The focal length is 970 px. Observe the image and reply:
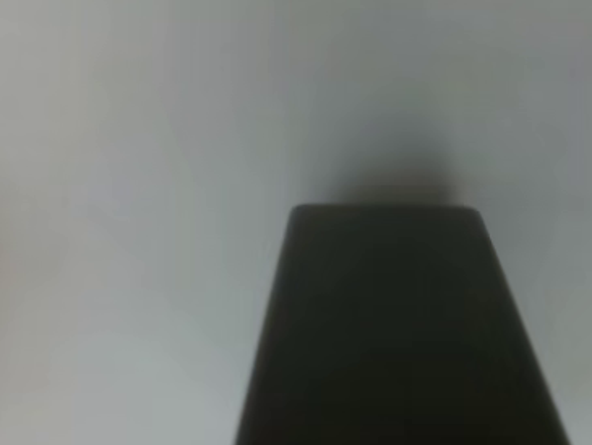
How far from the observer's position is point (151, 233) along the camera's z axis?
18.9 cm

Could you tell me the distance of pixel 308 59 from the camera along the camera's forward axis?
0.180 meters

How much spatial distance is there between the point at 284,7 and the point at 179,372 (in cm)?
7.5

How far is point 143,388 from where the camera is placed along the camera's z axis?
0.656ft

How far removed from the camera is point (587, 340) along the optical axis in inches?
7.89

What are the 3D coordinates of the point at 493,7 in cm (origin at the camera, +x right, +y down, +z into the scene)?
(3.6, -3.9, 17.8)

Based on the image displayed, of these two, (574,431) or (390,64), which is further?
(574,431)

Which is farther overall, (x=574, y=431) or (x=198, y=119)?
(x=574, y=431)

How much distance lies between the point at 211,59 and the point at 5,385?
7.8cm

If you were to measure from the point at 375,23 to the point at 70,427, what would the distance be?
0.101 meters

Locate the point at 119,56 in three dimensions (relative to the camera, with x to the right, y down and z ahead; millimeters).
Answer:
(-31, -29, 178)

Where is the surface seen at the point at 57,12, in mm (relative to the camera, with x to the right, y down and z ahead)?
(-41, -36, 176)

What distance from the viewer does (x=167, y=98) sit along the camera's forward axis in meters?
0.181

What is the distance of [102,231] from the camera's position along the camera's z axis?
18.9 cm

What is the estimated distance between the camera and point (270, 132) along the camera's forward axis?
18.4cm

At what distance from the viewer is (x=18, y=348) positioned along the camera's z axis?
196 millimetres

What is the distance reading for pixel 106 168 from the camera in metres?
0.185

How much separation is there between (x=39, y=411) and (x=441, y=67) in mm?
105
